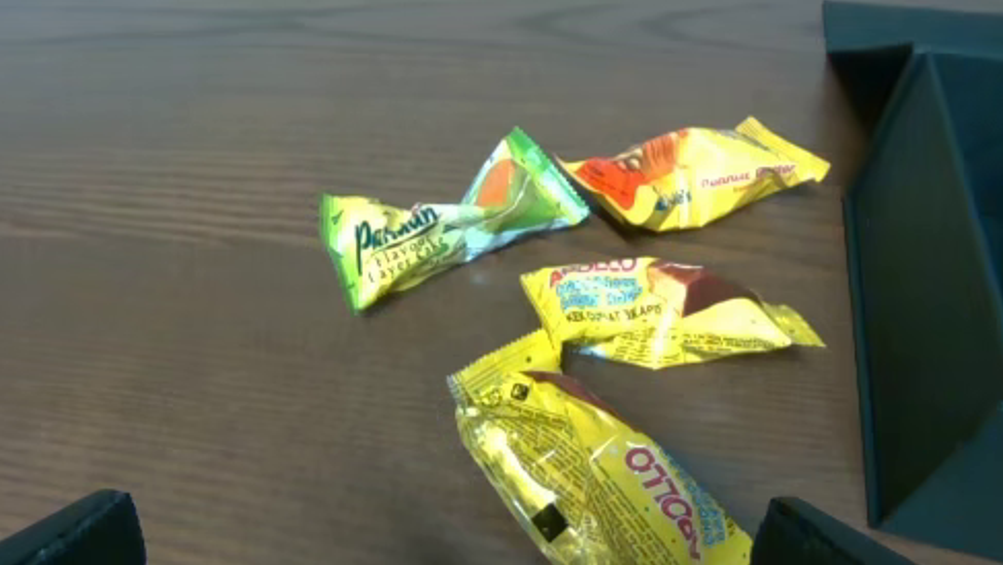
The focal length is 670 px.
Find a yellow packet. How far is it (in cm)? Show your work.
Pixel: (635, 533)
Edges: (534, 541), (642, 433)
Apparent size = √((642 - 534)² + (541 - 433)²) = 153 px
True size ≈ 5.0 cm
Depth = focal length · true size / apparent size = 670 · 5.0 / 153 = 21.9 cm
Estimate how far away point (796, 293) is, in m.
0.295
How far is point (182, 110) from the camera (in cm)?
43.8
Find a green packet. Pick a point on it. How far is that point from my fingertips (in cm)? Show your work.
Where the fingertips would meet: pixel (434, 531), depth ≈ 9.5 cm
Green packet: pixel (392, 244), depth ≈ 29.3 cm
Forward = object depth - fingertip depth = 29.3 - 9.5 = 19.8 cm
Right of the fingertips ≈ -2.0 cm
Down from the fingertips ≈ -5.5 cm
Distance = √(forward² + right² + down²) = √(19.8² + (-2.0)² + (-5.5)²) = 20.6 cm
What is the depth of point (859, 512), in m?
0.226
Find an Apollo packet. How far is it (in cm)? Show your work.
Pixel: (690, 176)
Edges: (685, 128), (710, 222)
Apparent size = √((710 - 685)² + (222 - 128)²) = 97 px
True size ≈ 4.6 cm
Depth = focal length · true size / apparent size = 670 · 4.6 / 97 = 31.8 cm
